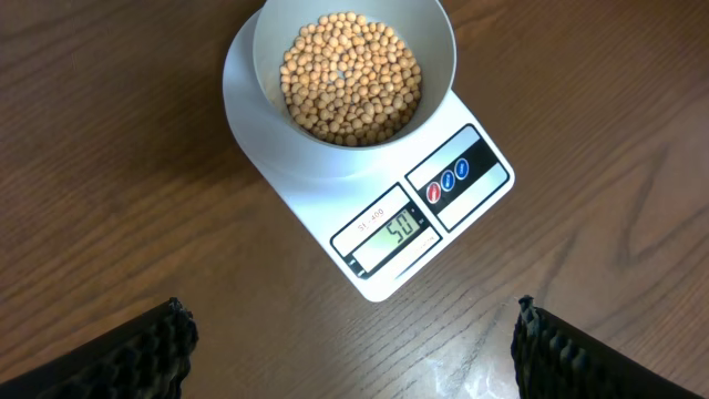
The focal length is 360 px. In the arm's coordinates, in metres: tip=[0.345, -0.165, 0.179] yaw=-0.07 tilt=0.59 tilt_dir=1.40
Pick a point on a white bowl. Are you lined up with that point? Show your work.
White bowl: pixel (437, 40)
Going straight down, the gripper lands at: (339, 276)
Offset right in the image: about 0.057 m
Offset up in the image: about 0.151 m
Image right, in the arm's axes = (cos(yaw), sin(yaw)) = (cos(-0.07), sin(-0.07)) = (0.998, -0.070)
Image up, in the arm's axes = (-sin(yaw), cos(yaw)) = (0.070, 0.998)
Move = offset right * image right + offset up * image up = 0.057 * (0.998, -0.070) + 0.151 * (0.070, 0.998) = (0.067, 0.147) m
New position = tip + move = (0.345, -0.165) + (0.067, 0.147) = (0.412, -0.018) m
Length of the move = sqrt(0.067^2 + 0.147^2) = 0.162 m
Lined up (within 0.02 m)? 0.162 >= 0.02, so no
